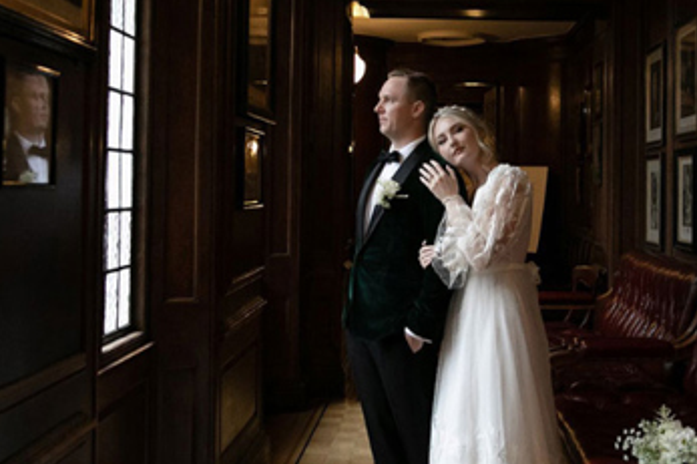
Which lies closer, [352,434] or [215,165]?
[215,165]

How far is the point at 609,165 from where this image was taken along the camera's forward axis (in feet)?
21.9

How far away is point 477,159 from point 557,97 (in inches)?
299

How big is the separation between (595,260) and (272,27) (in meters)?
4.07

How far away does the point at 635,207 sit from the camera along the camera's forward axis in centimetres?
642

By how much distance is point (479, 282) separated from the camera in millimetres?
3020

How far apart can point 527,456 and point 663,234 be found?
327cm

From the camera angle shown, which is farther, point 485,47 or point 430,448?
point 485,47

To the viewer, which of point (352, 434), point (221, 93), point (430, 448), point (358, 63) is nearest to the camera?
point (430, 448)

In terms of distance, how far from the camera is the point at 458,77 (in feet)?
35.1

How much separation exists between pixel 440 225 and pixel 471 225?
23cm

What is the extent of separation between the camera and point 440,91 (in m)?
10.9

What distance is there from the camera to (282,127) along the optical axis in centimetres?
573

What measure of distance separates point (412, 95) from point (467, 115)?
0.26m

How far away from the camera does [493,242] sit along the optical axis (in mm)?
2891

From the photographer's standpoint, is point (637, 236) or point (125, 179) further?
point (637, 236)

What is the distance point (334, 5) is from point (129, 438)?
4.13 metres

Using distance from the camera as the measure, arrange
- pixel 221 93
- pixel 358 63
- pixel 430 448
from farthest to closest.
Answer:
pixel 358 63 → pixel 221 93 → pixel 430 448

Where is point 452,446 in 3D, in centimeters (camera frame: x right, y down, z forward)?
(36, 73, 293)

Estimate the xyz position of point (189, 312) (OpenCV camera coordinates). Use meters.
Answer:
(-0.64, 0.32, 3.55)

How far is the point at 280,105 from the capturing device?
5694 mm

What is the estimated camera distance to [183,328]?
3.55m

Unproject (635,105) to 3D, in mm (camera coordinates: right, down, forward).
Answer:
(2213, -975, 6437)
